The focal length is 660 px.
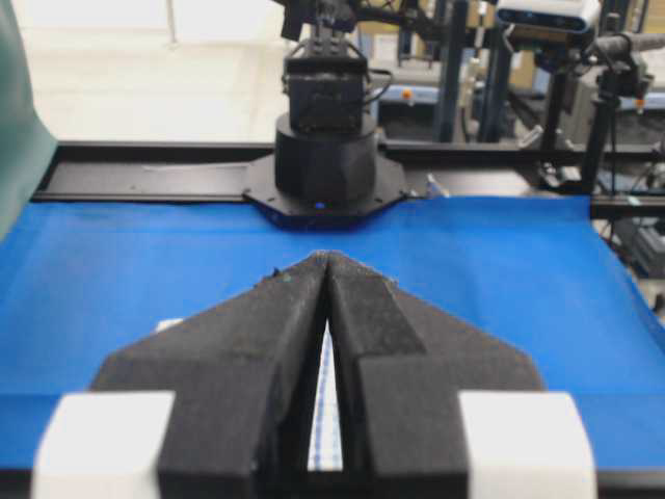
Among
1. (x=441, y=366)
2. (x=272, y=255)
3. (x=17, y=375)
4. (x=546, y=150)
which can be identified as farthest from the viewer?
(x=546, y=150)

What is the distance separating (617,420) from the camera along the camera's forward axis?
1.797 feet

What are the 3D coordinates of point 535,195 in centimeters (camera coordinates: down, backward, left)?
(-6.9, -92.1, -30.0)

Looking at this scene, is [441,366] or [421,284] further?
[421,284]

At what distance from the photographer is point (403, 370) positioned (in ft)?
0.25

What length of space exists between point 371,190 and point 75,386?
0.45 meters

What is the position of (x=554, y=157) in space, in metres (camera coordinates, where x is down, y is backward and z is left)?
(-0.136, -1.016, -0.359)

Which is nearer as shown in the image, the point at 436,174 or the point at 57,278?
the point at 57,278

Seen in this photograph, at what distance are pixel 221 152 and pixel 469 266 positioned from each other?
436 millimetres

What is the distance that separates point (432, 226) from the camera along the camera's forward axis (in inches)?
32.47

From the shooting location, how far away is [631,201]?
0.85 m

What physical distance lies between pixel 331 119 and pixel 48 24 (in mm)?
4607

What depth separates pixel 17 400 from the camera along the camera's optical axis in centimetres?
55.7

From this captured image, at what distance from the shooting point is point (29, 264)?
2.432ft

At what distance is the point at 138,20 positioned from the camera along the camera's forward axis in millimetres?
4698

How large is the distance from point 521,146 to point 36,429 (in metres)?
0.80

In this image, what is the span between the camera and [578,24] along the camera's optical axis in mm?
761
